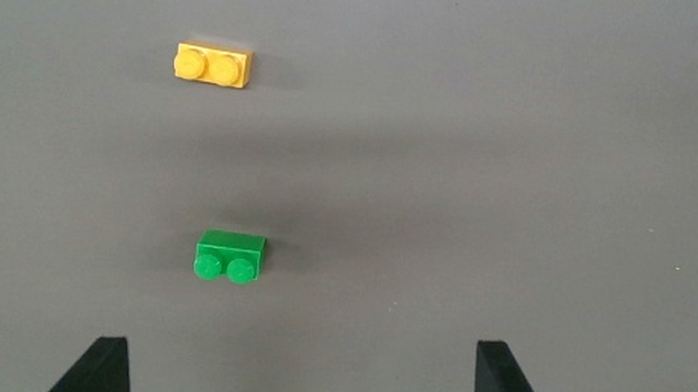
- If a horizontal line sweeps down the photo from its top edge, which would it touch first, the green two-stud brick at (224, 253) or the yellow block at (224, 67)?
- The yellow block.
- Would the right arm have the shorter reach to the yellow block at (224, 67), if arms stood at the photo's left and right edges?
- No.
- Which side of the photo, top or bottom, should a crop start from so that the green two-stud brick at (224, 253) disappears before the yellow block at (224, 67)?
- Bottom.
- Sliding the green two-stud brick at (224, 253) straight sideways out of the frame, which way is the longer trip, left or right?
- Right.
- If the image were mistakenly rotated a full 360 degrees, which side of centre would the green two-stud brick at (224, 253) land on, right or left?
- Left.
